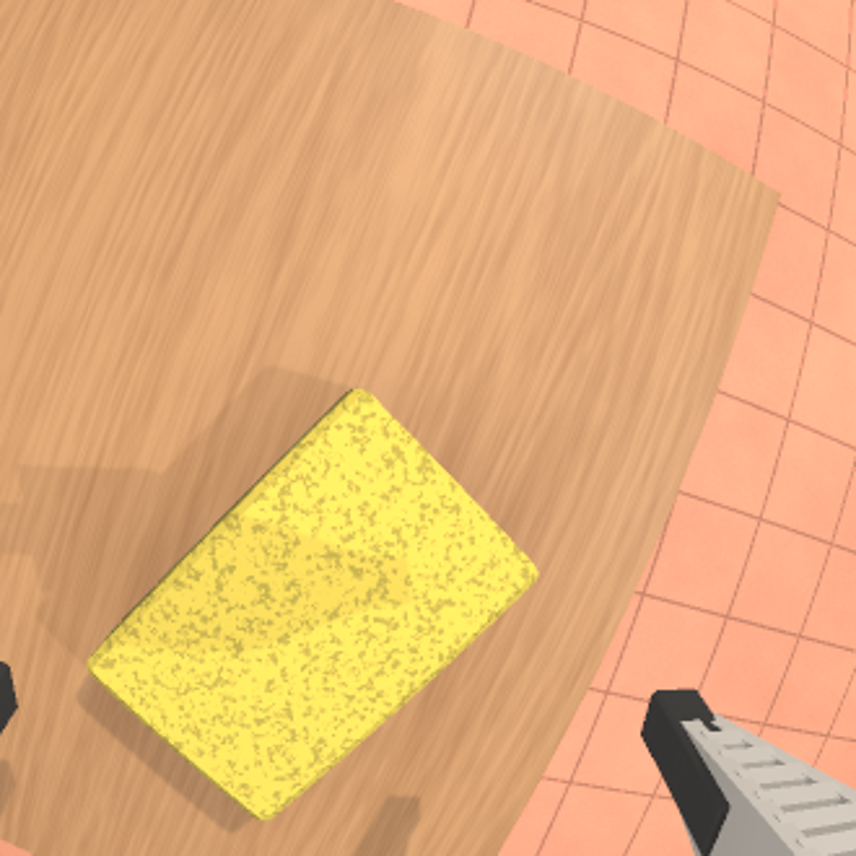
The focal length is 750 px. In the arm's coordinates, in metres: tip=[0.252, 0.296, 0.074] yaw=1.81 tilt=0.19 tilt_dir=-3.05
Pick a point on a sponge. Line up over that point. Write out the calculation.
Sponge: pixel (312, 608)
Going straight down, the gripper lands at: (326, 616)
Error right in the picture ≈ -0.004 m
Error up in the picture ≈ 0.002 m
Picture right, in the arm's axes = (cos(yaw), sin(yaw)) = (cos(1.81), sin(1.81)) = (-0.237, 0.972)
Picture up, in the arm's axes = (-sin(yaw), cos(yaw)) = (-0.972, -0.237)
Move = error right × picture right + error up × picture up = -0.004 × (-0.237, 0.972) + 0.002 × (-0.972, -0.237) = (-0.001, -0.004) m
Goal = tip + move = (0.252, 0.296) + (-0.001, -0.004) = (0.251, 0.292) m
Distance to move = √((-0.001)² + (-0.004)²) = 0.004 m
Lined up to begin with (within 0.02 m)? 0.004 < 0.02, so yes
